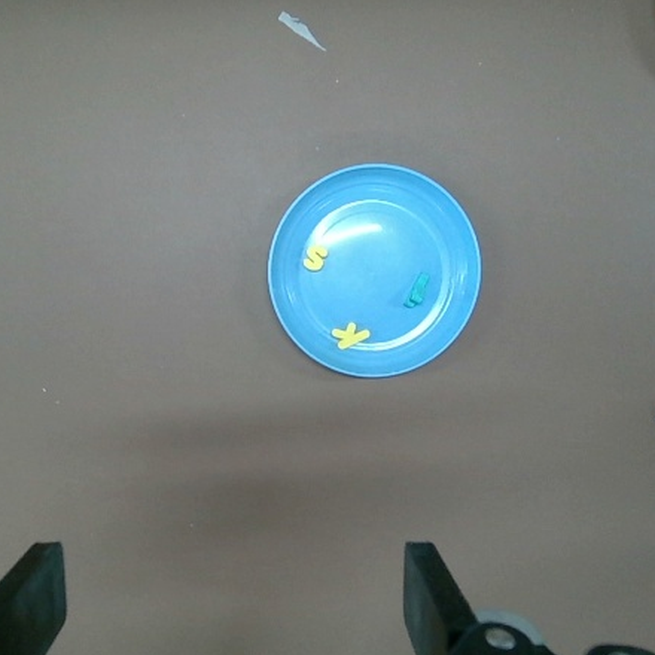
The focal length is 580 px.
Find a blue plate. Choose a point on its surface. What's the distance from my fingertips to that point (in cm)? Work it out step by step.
Where the fingertips would meet: at (236, 555), depth ≈ 16.4 cm
Blue plate: at (375, 249), depth ≈ 55.2 cm
Ahead = object depth - fingertip depth = 55.2 - 16.4 = 38.8 cm
Right of the fingertips ≈ 10.9 cm
Down from the fingertips ≈ -14.6 cm
Total distance = √(ahead² + right² + down²) = √(38.8² + 10.9² + (-14.6)²) = 42.9 cm
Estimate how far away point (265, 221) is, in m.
0.558
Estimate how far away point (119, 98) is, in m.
0.548
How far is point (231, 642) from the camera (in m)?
0.596
